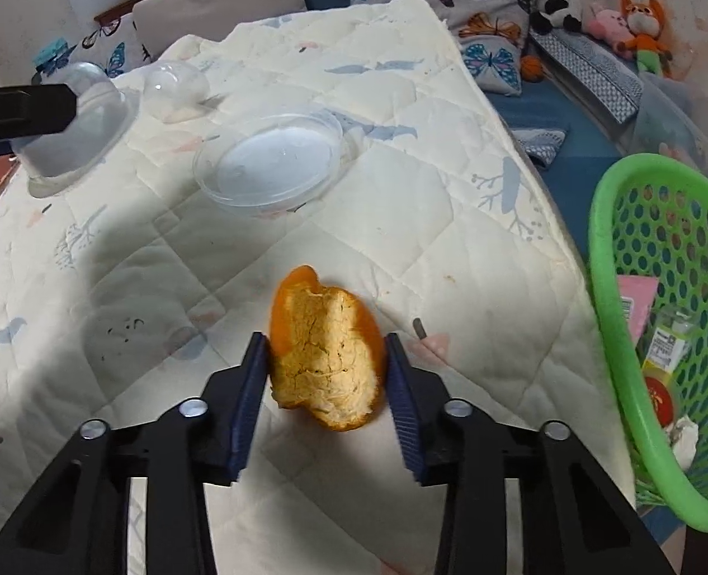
what depth is the quilted table near [378, 62] at
a) 28.0cm
b) 58.1cm
c) 40.3cm
=> a) 28.0cm
Check: the surface at [518, 190] nearer than 30cm to camera?
a) Yes
b) No
=> a) Yes
Is the surface at [238, 28] less than 90cm from the camera?
a) Yes
b) No
=> a) Yes
From the camera, how far is the surface at [319, 401]?
a) 7.4cm
b) 16.2cm
c) 10.9cm
=> c) 10.9cm
I'd like the distance from the camera to the surface at [429, 267].
a) 24.8cm
b) 15.5cm
=> b) 15.5cm
Give me the range from the camera to the surface at [348, 429].
a) 7.6cm
b) 11.2cm
=> b) 11.2cm
How far into the scene is the surface at [145, 363], counting from the camera?
a) 13.8cm
b) 27.3cm
=> a) 13.8cm
Could you estimate how far the surface at [197, 126] is from the camera?
a) 16.2cm
b) 24.6cm
=> b) 24.6cm
